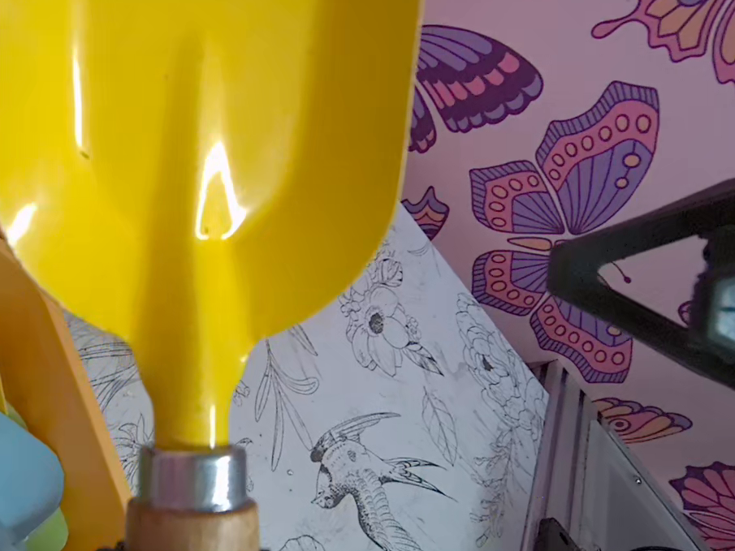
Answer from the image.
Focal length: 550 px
the spot at pixel column 395, row 432 depth:
43.6 centimetres
straight-line distance the spot at pixel column 378, row 161 to the spot at pixel column 474, row 200:
56.1 centimetres
distance from camera to the spot at pixel column 474, row 200:
64.1 centimetres
depth at the spot at pixel column 672, row 445:
69.9 centimetres
